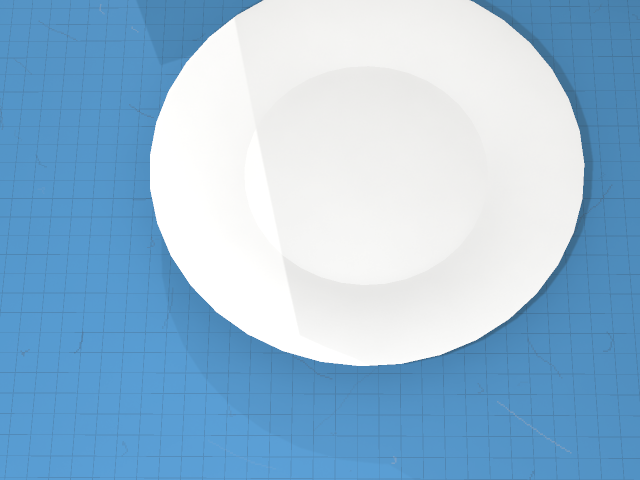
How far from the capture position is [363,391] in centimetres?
66.9

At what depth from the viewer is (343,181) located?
70.7 cm

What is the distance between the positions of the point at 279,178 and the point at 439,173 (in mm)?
77

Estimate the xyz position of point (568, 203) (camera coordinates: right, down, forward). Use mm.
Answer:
(116, -17, 686)

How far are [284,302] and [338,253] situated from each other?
38mm

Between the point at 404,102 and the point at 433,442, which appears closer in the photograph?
the point at 433,442

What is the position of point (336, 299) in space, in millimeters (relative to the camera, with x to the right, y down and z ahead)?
(8, 27, 678)

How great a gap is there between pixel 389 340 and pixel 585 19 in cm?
20.5

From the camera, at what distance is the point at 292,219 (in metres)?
0.700

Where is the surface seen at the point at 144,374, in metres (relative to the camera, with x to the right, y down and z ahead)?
(-0.080, 0.062, 0.674)

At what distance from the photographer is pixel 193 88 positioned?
71.7cm

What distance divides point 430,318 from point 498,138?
10.1 cm

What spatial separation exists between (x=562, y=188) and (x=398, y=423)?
0.135m

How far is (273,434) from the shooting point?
26.04 inches

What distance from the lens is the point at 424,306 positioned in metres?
0.673

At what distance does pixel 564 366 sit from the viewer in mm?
671

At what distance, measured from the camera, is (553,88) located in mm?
711

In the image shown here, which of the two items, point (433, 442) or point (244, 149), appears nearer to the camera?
point (433, 442)

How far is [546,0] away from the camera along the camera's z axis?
75.0 cm

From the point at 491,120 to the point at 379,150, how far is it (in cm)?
5.6
